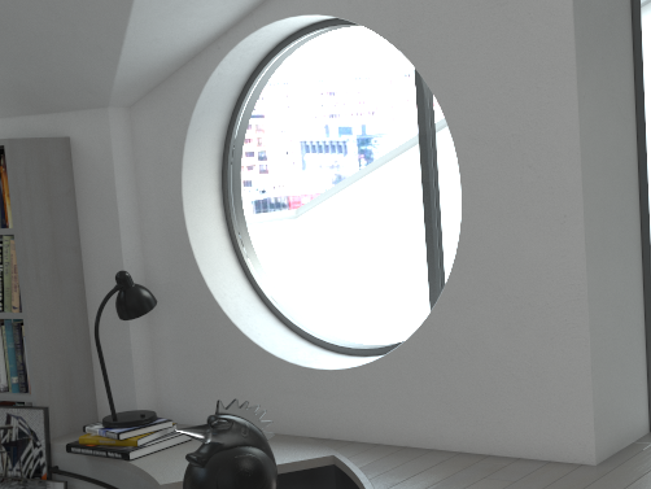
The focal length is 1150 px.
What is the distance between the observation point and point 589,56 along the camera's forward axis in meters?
4.11

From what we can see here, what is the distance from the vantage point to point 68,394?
543 centimetres

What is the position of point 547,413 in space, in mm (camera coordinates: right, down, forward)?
(830, 630, 4225)

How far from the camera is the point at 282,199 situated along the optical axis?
35.2m

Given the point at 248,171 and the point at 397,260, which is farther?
the point at 248,171

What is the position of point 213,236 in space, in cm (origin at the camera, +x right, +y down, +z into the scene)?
(-51, -3, 539)

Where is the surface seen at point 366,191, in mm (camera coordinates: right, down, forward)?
(893, -1146, 24942)

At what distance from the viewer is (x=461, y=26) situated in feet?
14.1

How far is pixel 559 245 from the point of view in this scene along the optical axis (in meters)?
4.13

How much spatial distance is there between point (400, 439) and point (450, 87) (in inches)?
56.4

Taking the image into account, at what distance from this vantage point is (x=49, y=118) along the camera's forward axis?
554 cm

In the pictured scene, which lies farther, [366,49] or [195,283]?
[366,49]

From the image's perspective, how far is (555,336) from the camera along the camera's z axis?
4.17m

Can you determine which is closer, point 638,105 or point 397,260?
point 638,105

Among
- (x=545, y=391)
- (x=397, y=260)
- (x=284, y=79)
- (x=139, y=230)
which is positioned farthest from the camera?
(x=284, y=79)

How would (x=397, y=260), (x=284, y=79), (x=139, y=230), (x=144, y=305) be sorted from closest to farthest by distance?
(x=144, y=305)
(x=139, y=230)
(x=397, y=260)
(x=284, y=79)

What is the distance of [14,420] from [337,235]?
65.1 feet

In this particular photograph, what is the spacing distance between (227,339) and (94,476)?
822mm

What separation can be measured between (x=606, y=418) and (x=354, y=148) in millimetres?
31276

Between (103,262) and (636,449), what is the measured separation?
8.48ft

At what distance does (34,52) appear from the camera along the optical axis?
5020 mm

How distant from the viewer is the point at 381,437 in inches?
186

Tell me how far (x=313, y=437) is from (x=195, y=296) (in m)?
0.87
